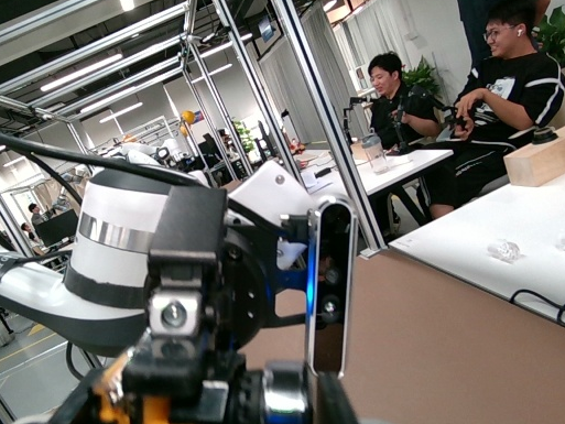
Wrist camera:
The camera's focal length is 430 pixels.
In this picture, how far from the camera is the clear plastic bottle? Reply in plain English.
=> The clear plastic bottle appears at a camera distance of 2.262 meters.
